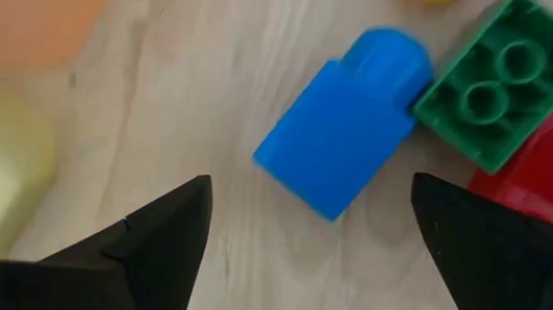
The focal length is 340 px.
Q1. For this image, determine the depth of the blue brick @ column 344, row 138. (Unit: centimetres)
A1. The blue brick @ column 344, row 138 sits about 10.6 centimetres away.

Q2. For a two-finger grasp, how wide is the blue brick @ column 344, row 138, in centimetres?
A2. Just about 3.4 centimetres.

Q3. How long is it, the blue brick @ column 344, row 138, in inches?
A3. 2.5 inches, roughly.

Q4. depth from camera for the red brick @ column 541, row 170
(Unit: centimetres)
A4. Maybe 9.8 centimetres.

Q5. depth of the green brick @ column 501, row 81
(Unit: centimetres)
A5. The green brick @ column 501, row 81 sits about 10.4 centimetres away.

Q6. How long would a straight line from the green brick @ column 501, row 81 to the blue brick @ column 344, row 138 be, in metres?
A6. approx 0.052 metres

